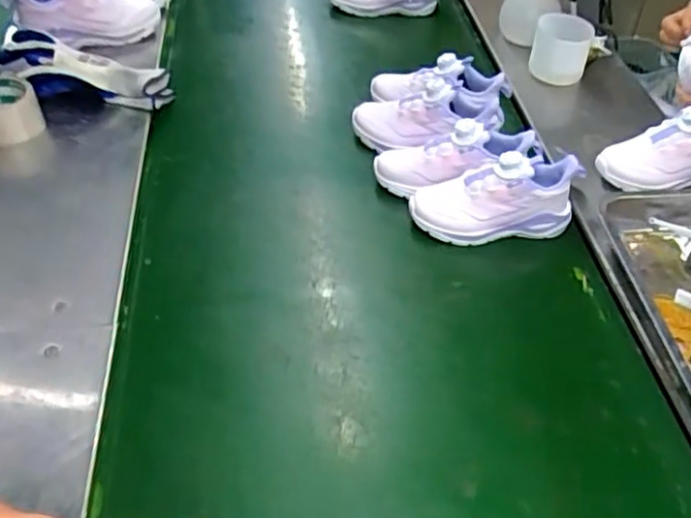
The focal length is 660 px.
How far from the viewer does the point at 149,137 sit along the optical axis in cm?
105.4

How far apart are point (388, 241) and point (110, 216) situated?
35.4cm

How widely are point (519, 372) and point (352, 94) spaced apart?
2.173 feet

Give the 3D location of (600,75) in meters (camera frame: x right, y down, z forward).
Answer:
(0.460, -0.333, 1.157)

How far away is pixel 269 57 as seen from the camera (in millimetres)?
1301

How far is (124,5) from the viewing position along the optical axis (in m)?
1.231

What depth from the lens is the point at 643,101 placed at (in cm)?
102.1

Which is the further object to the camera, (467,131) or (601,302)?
(467,131)

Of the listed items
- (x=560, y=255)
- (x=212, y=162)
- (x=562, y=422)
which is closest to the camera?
(x=562, y=422)

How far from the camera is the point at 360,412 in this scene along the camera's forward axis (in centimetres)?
67.8

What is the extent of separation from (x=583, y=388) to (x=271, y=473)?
336 mm

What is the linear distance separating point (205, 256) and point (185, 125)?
29.9cm

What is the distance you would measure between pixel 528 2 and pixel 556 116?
0.207m

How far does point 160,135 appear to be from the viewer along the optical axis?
3.452 ft

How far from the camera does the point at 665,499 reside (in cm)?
58.9

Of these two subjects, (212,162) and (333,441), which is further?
(212,162)

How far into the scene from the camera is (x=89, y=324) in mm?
743

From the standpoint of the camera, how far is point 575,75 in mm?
1061

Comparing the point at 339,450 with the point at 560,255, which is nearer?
the point at 339,450

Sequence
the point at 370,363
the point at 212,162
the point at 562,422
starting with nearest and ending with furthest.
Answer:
the point at 562,422, the point at 370,363, the point at 212,162

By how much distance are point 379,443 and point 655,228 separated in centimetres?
46.1

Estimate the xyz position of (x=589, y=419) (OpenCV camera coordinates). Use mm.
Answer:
(254, 167, 656)

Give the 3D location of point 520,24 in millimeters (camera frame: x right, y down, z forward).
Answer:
(321, -427, 1189)
